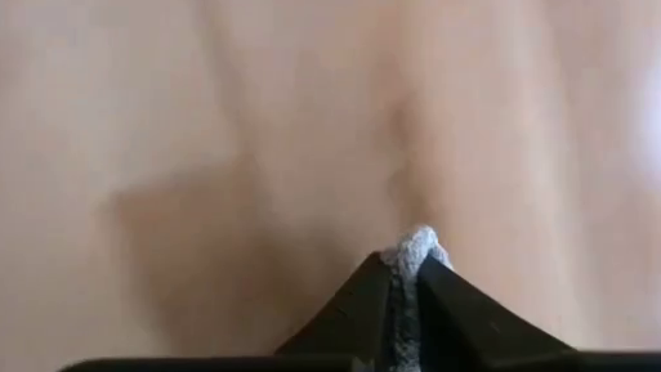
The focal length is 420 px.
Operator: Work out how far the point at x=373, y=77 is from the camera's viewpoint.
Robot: The depth is 11.8 centimetres.
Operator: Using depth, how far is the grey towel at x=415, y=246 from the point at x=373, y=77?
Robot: My estimate is 5.0 centimetres.
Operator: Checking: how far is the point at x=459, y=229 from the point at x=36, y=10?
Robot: Close to 12.4 centimetres.
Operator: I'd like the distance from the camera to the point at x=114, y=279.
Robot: It's roughly 11.3 centimetres from the lens.
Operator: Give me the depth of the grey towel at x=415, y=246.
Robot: That's 9.9 centimetres.
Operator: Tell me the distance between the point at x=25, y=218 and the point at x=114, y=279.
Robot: Just about 2.6 centimetres.
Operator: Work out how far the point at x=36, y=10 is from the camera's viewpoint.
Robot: 10.6 centimetres.
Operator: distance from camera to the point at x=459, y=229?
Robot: Roughly 12.5 centimetres from the viewpoint.
